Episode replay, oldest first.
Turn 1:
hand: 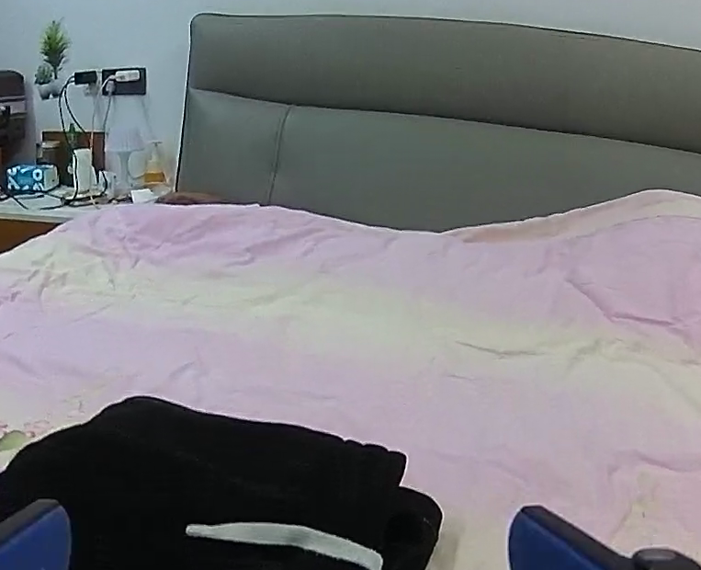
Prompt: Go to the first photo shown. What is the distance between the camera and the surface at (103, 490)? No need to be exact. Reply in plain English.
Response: About 46 centimeters.

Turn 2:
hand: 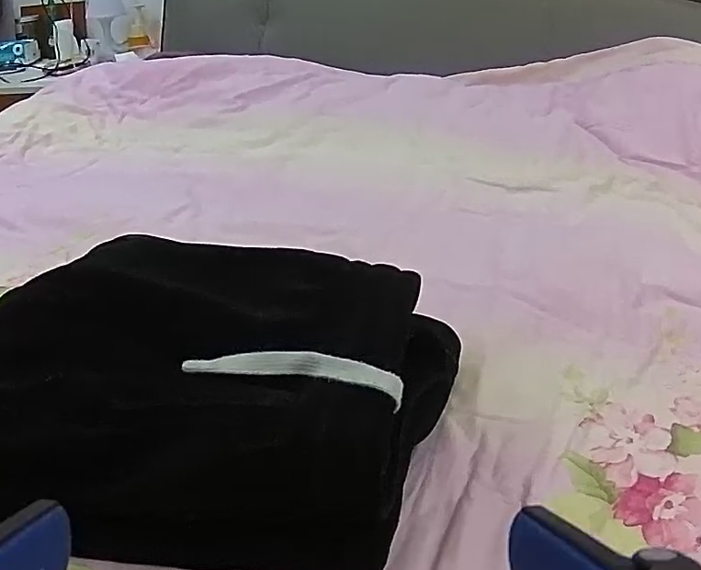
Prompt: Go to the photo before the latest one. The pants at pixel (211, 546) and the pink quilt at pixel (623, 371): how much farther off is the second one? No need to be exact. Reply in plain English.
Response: Looks like 44 centimeters.

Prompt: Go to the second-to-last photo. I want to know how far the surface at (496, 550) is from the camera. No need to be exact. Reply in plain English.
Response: The surface at (496, 550) sits about 52 centimeters away.

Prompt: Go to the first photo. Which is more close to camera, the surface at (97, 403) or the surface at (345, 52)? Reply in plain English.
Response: That's the surface at (97, 403).

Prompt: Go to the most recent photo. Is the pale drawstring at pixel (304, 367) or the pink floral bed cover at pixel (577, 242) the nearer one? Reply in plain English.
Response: Closer: the pale drawstring

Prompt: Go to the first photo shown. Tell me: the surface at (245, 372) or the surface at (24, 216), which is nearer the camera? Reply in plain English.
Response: The surface at (245, 372) sits closer.

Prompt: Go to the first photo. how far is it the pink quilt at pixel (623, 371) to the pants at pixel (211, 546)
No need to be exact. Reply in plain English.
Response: Just about 63 centimeters.

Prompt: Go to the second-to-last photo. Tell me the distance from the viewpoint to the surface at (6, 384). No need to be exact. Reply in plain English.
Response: The camera is 72 centimeters from the surface at (6, 384).

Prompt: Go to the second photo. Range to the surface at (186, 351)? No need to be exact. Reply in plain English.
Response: I'd estimate 42 centimeters.

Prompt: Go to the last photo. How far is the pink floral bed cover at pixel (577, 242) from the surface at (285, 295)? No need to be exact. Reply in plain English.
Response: 39 centimeters

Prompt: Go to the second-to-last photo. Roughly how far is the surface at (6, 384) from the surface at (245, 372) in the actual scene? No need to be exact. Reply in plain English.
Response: Looks like 29 centimeters.

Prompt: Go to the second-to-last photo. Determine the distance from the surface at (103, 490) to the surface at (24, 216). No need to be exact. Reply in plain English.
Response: It comes to 151 centimeters.

